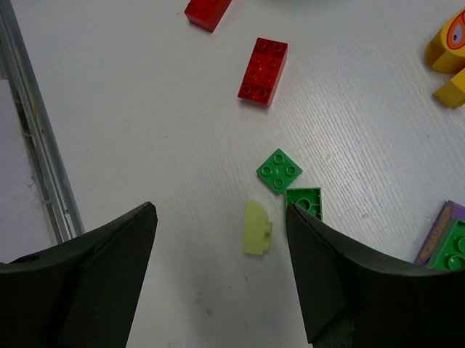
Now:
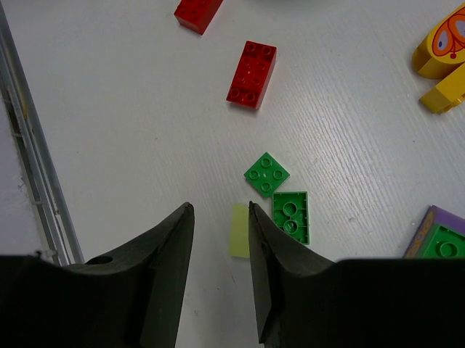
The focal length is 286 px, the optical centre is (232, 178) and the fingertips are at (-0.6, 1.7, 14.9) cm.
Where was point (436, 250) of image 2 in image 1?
[454, 246]
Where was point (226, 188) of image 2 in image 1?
[237, 185]
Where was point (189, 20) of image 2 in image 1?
[200, 18]
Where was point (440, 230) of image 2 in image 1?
[458, 226]
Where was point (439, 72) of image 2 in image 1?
[453, 66]
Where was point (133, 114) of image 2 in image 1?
[143, 113]
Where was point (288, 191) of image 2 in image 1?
[301, 187]
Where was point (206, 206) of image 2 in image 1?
[217, 203]
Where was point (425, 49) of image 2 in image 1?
[439, 43]
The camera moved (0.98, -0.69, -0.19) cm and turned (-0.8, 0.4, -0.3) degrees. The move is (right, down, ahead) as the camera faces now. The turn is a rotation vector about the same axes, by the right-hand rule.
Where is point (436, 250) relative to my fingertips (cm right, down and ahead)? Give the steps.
Same point in image 1: (454, 246)
Lens distortion: small
With the camera's turn undone = (454, 246) rotated by (0.8, -0.4, 0.3) degrees = (450, 243)
Disparity in x = 450 - 436 = 14 px
Pixels from centre = 450 - 232 = 218 px
Depth = (focal length · move right - pixels from centre · move ahead) / disparity = (286 · 0.98 - 218 · (-0.19)) / 14 = (280.28 - (-41.42)) / 14 = 321.7 / 14 = 23.0 cm
Right of the camera ≈ 16.7 cm
Down from the camera ≈ 5.9 cm
Offset = (right, down, depth) - fingertips = (16.7, 5.9, 23.0) - (-0.6, 1.7, 14.9) = (17.3, 4.2, 8.1) cm
Would the fingertips close on that exact spot? no
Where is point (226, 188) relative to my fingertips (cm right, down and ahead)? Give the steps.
Same point in image 1: (237, 185)
Lens distortion: small
With the camera's turn undone = (237, 185) rotated by (0.8, -0.4, 0.3) degrees = (235, 181)
Disparity in x = 235 - 226 = 9 px, too small to triangulate
Estimated depth ≈ 29.4 cm
Right of the camera = (x - centre x) · depth / focal length = (226 - 232) · 29.4 / 286 = -0.6 cm
Down from the camera = (y - centre y) · depth / focal length = (188 - 178) · 29.4 / 286 = 1.0 cm
Offset = (right, down, depth) - fingertips = (-0.6, 1.0, 29.4) - (-0.6, 1.7, 14.9) = (0.0, -0.7, 14.5) cm
Would the fingertips close on that exact spot? no
